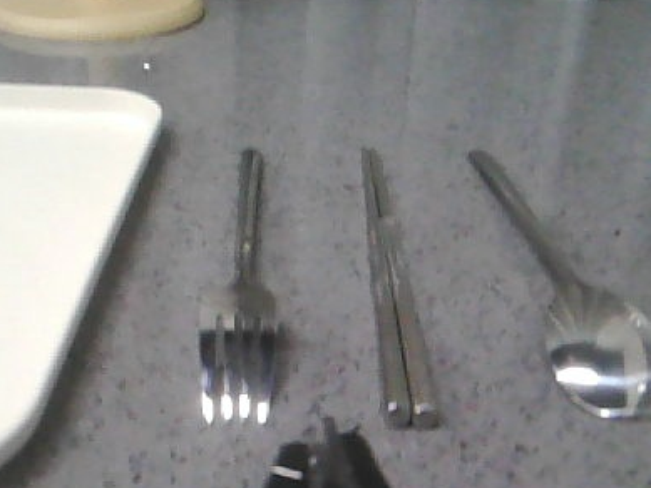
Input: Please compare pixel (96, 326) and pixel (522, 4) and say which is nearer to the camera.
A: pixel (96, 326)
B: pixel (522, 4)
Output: A
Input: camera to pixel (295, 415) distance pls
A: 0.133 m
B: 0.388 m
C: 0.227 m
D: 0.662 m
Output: C
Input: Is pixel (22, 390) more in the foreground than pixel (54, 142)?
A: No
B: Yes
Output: B
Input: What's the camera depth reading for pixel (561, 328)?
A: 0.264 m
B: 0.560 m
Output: A
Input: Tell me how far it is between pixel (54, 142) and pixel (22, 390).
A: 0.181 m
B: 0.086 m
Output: A
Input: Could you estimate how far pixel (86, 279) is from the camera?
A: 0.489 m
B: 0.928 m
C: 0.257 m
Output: C
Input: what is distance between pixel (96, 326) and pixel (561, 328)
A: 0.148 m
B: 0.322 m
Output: A
